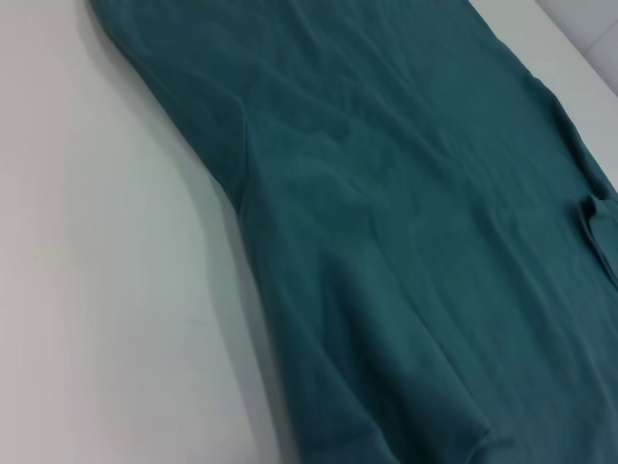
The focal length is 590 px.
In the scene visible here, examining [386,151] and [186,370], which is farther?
[386,151]

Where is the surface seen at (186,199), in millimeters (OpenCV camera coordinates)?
(-53, -17, 267)

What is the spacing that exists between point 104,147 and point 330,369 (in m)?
0.137

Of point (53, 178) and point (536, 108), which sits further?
point (536, 108)

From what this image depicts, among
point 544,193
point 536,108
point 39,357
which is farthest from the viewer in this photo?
point 536,108

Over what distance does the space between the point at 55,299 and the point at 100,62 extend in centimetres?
14.3

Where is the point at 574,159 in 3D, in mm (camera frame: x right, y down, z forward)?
(266, -75, 582)

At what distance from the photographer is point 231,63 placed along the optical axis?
355 mm

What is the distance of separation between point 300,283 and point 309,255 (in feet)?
0.058

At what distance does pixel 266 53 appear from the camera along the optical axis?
1.270ft

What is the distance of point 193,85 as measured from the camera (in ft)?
1.050

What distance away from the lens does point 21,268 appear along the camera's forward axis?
0.672 ft

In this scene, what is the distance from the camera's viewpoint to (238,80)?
346mm

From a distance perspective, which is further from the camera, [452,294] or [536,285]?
[536,285]

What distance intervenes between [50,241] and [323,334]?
11.2 centimetres

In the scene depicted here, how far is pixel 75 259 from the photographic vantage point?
0.218 meters

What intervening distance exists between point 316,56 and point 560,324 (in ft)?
0.794

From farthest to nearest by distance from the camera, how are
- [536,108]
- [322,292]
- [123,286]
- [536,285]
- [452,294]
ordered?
[536,108] → [536,285] → [452,294] → [322,292] → [123,286]

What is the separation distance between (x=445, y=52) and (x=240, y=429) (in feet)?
1.549

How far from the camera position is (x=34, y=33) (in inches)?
11.16

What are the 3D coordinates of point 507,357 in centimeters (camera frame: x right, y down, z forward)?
(10.8, 6.4, 31.3)

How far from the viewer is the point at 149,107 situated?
293 mm

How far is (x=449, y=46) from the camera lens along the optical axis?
0.595m
